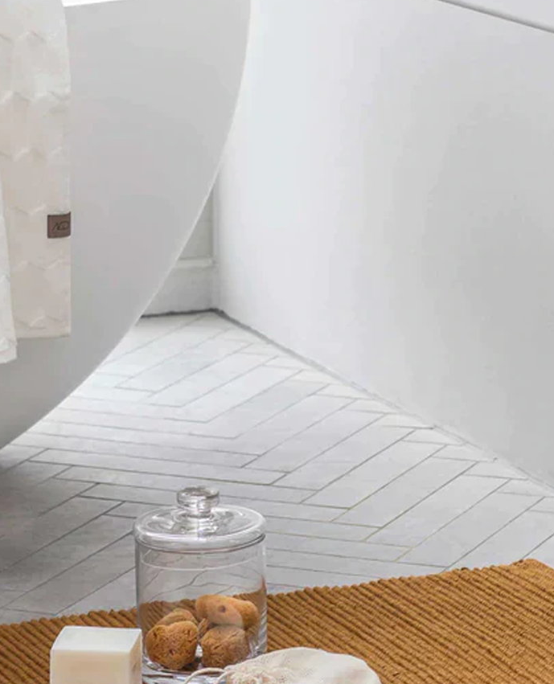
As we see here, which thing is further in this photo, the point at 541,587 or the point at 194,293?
the point at 194,293

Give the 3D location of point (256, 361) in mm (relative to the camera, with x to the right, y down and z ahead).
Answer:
(-43, 40, 6257)

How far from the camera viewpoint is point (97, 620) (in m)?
4.18

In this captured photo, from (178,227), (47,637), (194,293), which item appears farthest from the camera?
(194,293)

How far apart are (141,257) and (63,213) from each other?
0.44 m

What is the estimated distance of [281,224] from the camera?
6395mm

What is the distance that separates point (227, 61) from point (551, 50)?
52 centimetres

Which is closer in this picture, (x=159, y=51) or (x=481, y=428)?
(x=159, y=51)

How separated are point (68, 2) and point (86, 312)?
0.90 meters

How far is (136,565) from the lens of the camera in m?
3.94

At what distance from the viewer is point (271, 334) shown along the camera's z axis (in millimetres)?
6507

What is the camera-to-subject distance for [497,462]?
17.5ft

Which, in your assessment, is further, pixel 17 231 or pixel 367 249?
pixel 367 249

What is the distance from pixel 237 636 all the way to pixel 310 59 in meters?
2.43

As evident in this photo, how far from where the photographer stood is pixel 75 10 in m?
4.31

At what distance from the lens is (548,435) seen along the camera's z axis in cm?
513

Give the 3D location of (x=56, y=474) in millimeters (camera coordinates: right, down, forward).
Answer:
(-375, 226, 5173)

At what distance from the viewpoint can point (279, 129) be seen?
6.34 m

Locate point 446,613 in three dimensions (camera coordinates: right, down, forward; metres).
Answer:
(0.24, 0.38, 4.22)

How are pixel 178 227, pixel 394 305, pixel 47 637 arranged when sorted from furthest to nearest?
1. pixel 394 305
2. pixel 178 227
3. pixel 47 637

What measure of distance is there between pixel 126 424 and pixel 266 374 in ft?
1.95

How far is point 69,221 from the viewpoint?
4388mm

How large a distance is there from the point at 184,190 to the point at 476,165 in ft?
2.22
